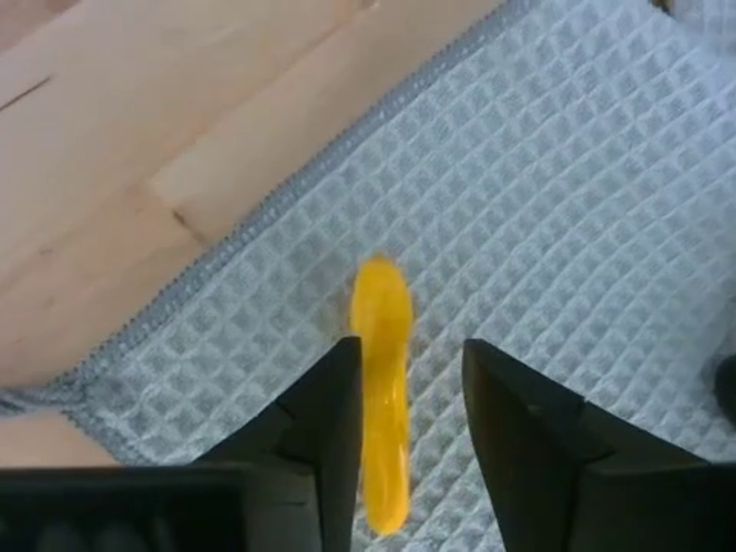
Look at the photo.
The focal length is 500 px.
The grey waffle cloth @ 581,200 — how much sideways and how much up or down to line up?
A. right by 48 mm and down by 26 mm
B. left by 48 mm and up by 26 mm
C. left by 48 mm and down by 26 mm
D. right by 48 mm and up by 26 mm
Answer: D.
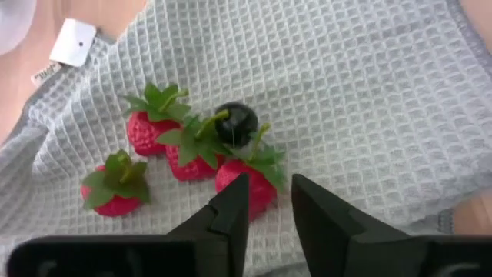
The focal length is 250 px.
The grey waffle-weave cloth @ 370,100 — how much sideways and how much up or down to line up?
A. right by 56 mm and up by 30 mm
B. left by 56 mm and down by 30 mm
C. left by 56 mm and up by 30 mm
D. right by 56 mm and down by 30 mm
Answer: A.
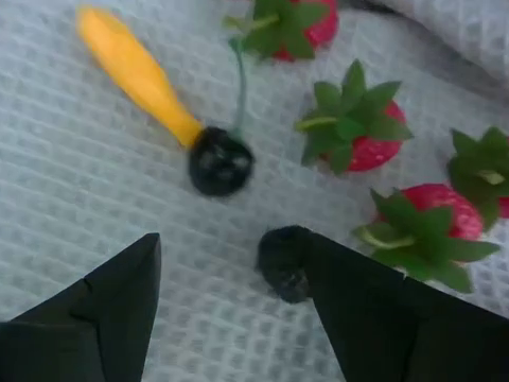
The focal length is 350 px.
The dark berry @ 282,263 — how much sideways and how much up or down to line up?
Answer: Right by 14 mm and down by 6 mm.
